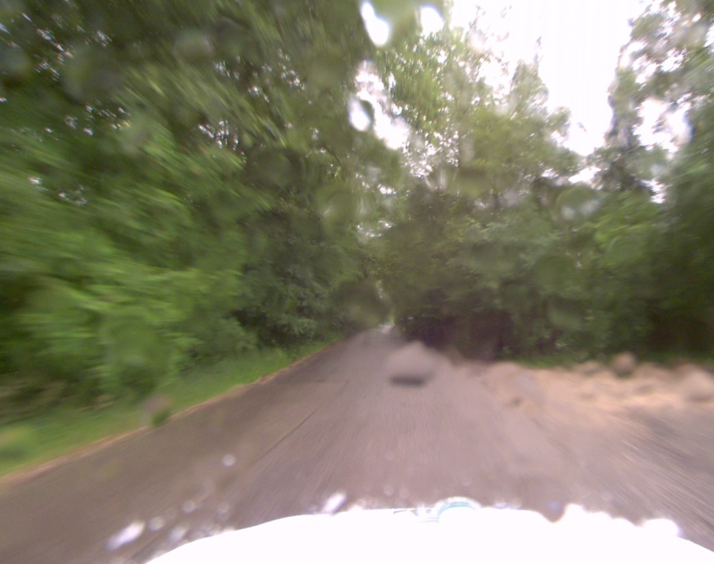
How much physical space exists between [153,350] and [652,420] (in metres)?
7.86

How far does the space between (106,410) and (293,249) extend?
12.3 meters

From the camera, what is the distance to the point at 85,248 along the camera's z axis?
23.1 ft

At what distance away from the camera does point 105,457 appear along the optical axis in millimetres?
6441

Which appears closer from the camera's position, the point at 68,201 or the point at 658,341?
the point at 68,201

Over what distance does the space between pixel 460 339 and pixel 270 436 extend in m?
24.4

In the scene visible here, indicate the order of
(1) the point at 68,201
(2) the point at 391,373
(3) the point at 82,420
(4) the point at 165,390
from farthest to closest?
(2) the point at 391,373 > (4) the point at 165,390 > (1) the point at 68,201 > (3) the point at 82,420

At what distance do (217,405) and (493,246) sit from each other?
37.7 ft

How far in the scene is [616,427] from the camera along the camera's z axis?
265 inches

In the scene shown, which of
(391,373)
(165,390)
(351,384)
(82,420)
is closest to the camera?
(82,420)

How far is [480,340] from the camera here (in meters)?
26.2

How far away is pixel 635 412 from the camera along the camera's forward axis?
25.4 ft

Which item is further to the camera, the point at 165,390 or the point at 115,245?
the point at 165,390

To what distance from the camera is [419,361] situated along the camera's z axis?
17.7 metres

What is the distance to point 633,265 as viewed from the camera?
16.7 metres

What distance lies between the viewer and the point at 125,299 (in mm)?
7137

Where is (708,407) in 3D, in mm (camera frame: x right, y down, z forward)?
(6080, 2121, 7812)

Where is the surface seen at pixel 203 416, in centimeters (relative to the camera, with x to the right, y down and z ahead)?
(-249, 222, 868)

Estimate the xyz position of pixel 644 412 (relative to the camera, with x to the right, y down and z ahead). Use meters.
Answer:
(4.76, 2.11, 7.58)

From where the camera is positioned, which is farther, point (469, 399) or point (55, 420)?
point (469, 399)

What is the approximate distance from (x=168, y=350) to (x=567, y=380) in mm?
9182

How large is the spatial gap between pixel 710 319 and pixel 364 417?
15.9m

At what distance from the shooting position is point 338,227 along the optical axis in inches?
938
